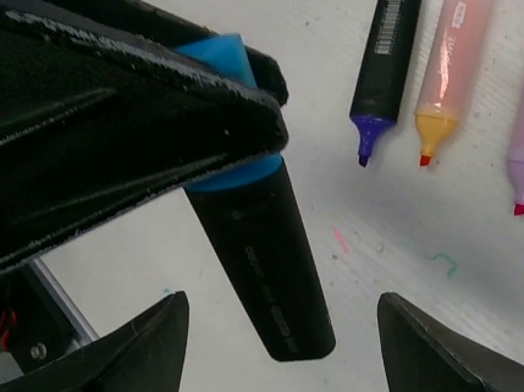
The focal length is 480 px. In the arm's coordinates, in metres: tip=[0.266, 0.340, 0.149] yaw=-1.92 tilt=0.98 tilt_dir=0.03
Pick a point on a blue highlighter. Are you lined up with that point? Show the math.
Blue highlighter: at (246, 208)
Going straight down, the gripper lands at: (282, 278)
Error right in the image ≈ 0.006 m, ignoring height (the point only appears left of the landing spot because of the viewpoint)
Error up in the image ≈ 0.021 m
Image right, in the arm's axes = (cos(yaw), sin(yaw)) = (cos(-1.92), sin(-1.92)) = (-0.342, -0.940)
Image up, in the arm's axes = (-sin(yaw), cos(yaw)) = (0.940, -0.342)
Move = error right * image right + error up * image up = 0.006 * (-0.342, -0.940) + 0.021 * (0.940, -0.342) = (0.018, -0.013) m
New position = tip + move = (0.266, 0.340) + (0.018, -0.013) = (0.284, 0.327) m
Length of the move = sqrt(0.018^2 + (-0.013)^2) = 0.022 m
Lined up (within 0.02 m)? 0.022 >= 0.02, so no
